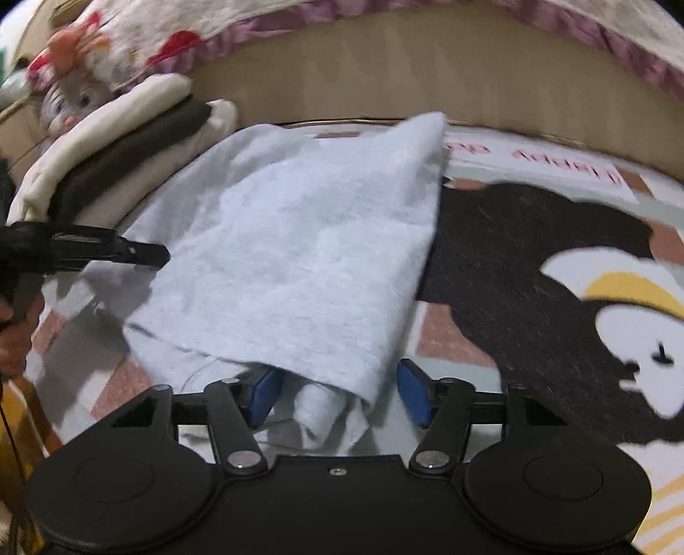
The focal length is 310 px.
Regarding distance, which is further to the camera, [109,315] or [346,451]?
[109,315]

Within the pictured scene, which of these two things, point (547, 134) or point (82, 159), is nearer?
point (82, 159)

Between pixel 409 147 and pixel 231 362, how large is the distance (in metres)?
0.23

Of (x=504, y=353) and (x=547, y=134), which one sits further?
(x=547, y=134)

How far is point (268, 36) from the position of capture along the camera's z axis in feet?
1.26

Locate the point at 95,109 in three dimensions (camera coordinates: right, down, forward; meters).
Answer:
(-0.577, -0.441, 0.490)

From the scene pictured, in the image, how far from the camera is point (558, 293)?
0.18 meters

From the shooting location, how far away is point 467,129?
1.234 ft

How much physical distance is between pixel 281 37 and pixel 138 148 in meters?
0.28

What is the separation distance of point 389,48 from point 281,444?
485mm

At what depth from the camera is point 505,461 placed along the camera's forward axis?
0.05 meters

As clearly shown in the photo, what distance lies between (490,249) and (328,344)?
152 mm

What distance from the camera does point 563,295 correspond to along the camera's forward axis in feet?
0.57

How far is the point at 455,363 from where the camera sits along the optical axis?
0.535 ft

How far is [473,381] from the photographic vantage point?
0.15 meters

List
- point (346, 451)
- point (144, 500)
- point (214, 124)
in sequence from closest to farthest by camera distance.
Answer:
point (144, 500)
point (346, 451)
point (214, 124)

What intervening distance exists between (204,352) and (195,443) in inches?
1.86

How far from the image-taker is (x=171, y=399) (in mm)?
79

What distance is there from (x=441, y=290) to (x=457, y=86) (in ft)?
1.15

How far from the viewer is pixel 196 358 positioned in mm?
150

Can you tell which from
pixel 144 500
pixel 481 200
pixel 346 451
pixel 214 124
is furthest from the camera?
pixel 214 124

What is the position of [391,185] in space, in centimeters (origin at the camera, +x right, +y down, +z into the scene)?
(4.2, -8.4, 23.2)

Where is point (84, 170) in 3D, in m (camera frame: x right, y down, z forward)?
(-0.310, -0.152, 0.275)
